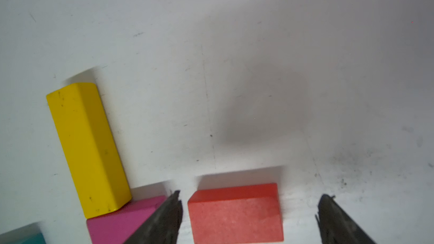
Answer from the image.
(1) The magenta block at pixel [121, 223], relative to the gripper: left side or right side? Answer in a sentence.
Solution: With the gripper as reference, the magenta block at pixel [121, 223] sits to the left.
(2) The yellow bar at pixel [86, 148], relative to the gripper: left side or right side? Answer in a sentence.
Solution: With the gripper as reference, the yellow bar at pixel [86, 148] sits to the left.
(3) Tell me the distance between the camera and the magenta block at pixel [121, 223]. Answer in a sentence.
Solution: The camera sees the magenta block at pixel [121, 223] at a depth of 5.0 inches.
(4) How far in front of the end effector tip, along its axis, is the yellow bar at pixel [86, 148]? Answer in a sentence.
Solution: Along where the gripper points, the separation between its tips and the yellow bar at pixel [86, 148] is 1.5 inches.
